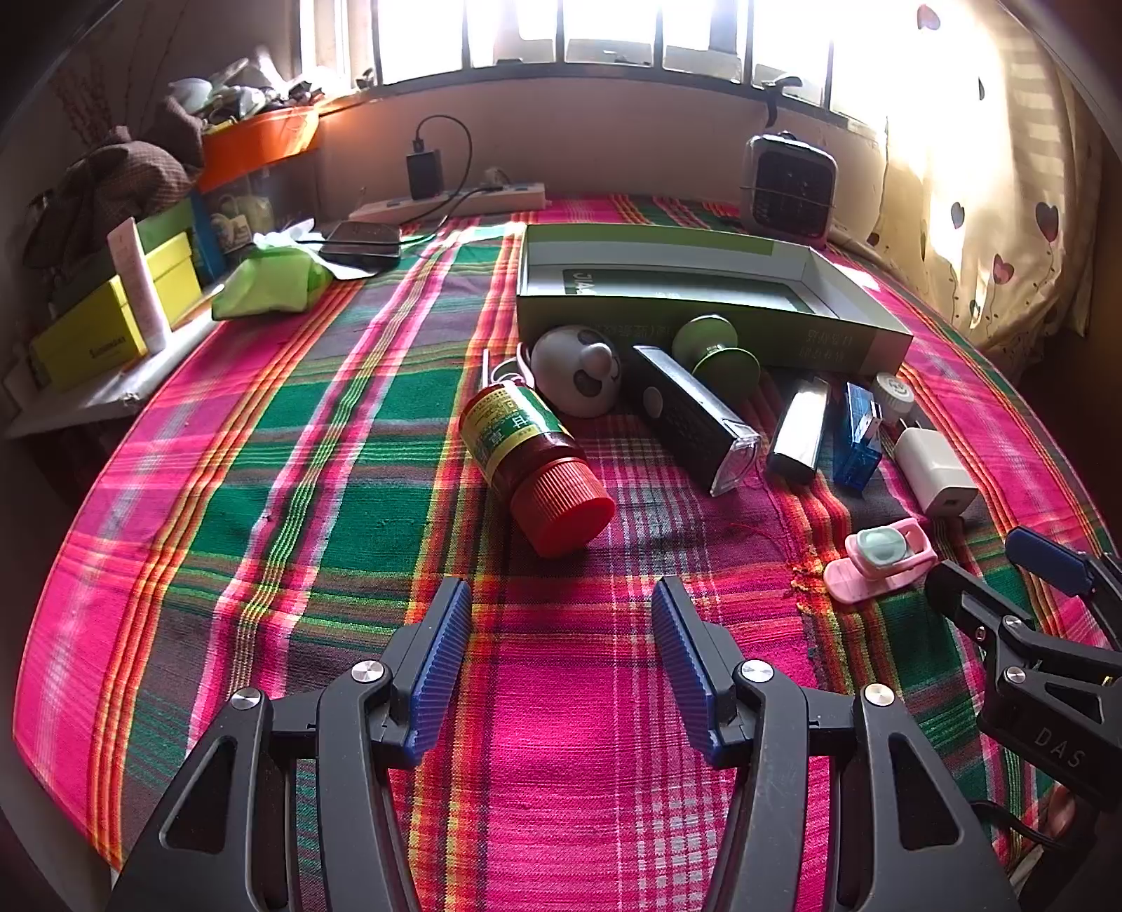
Pick the nearer of the bottle at (524, 451) and the power strip at (519, 198).
A: the bottle
B: the power strip
=> A
Ignore everything else; how wide is the bottle at (524, 451)?
A: 1.7 inches
B: 1.1 inches
=> B
Could you tell me how long the bottle at (524, 451) is in the real world?
A: 11.0 inches
B: 23.5 inches
C: 2.4 inches
D: 5.1 inches
=> C
Please give distance of the bottle at (524, 451) from the power strip at (519, 198).
A: 52.9 inches
B: 31.0 inches
C: 18.2 inches
D: 90.2 inches
=> C
